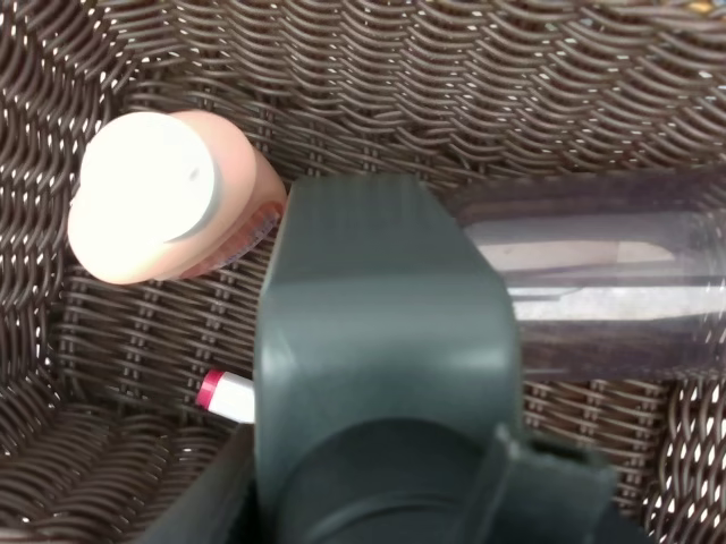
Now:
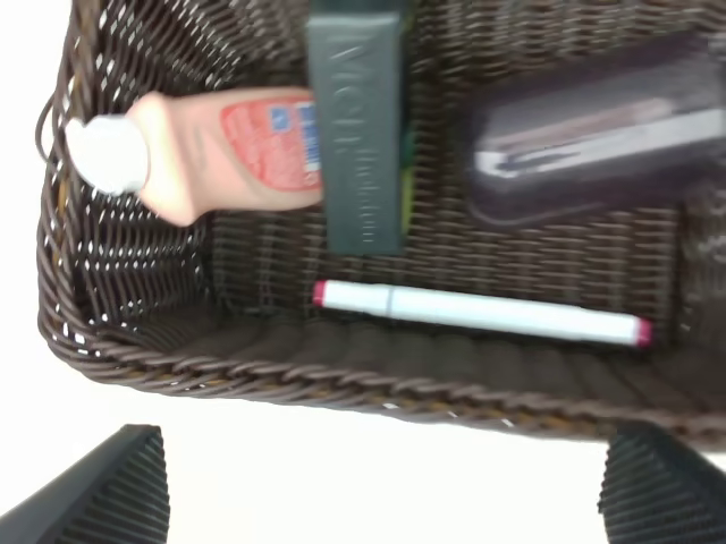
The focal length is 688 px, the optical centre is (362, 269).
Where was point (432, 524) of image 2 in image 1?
out of view
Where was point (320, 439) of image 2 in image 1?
out of view
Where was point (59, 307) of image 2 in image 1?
out of view
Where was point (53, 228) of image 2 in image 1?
out of view
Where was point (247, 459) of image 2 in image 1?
out of view
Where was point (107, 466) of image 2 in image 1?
on the gripper
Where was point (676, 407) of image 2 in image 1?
out of view
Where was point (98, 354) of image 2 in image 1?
out of view
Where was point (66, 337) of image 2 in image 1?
out of view
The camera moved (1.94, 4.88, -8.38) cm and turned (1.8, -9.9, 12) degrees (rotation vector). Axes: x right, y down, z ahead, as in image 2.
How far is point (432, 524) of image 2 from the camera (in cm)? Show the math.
In image 1: out of view, so can't triangulate
Depth ≈ 33.9 cm
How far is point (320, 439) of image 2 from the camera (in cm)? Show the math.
In image 1: out of view, so can't triangulate
Depth ≈ 34.5 cm
